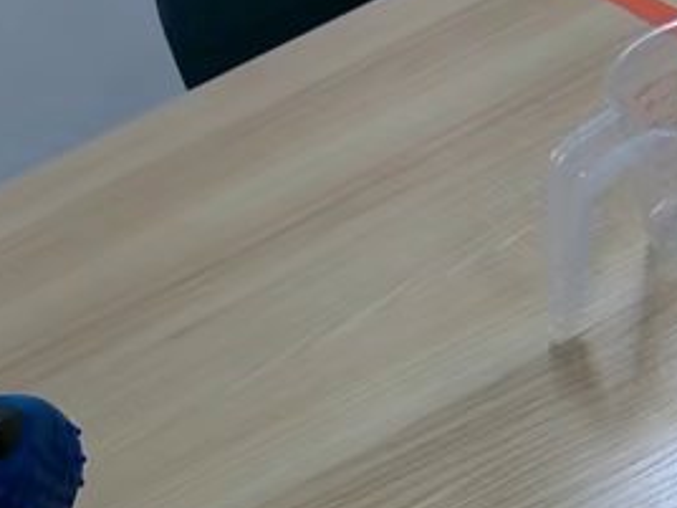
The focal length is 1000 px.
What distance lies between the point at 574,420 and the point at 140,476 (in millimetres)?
196

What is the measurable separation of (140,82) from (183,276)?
650 millimetres

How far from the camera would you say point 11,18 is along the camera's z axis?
1016mm

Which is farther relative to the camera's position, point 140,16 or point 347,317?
point 140,16

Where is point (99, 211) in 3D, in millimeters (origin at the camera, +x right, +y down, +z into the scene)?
(-150, -25, 647)

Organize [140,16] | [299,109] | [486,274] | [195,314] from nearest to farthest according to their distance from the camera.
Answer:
1. [486,274]
2. [195,314]
3. [299,109]
4. [140,16]

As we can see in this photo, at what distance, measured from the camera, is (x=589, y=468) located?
36.9 cm

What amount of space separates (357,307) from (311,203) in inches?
4.03

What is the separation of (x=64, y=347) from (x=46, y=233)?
125 millimetres

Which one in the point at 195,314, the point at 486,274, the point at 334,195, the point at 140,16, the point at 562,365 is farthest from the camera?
the point at 140,16

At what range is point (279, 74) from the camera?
711 millimetres

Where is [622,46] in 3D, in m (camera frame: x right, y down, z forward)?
(0.168, -0.121, 0.599)

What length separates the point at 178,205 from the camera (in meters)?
0.619

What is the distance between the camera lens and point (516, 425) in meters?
0.397

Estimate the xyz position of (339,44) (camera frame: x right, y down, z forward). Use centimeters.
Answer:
(0.2, -14.3, 71.5)

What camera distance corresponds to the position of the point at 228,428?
0.453 metres

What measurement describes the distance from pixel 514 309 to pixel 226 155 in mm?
261

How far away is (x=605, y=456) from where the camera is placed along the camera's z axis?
14.61 inches

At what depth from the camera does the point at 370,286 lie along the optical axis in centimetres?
50.0

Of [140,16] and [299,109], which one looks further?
[140,16]

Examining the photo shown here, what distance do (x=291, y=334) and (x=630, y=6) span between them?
31.4cm

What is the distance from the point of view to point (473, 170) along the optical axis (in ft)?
1.800
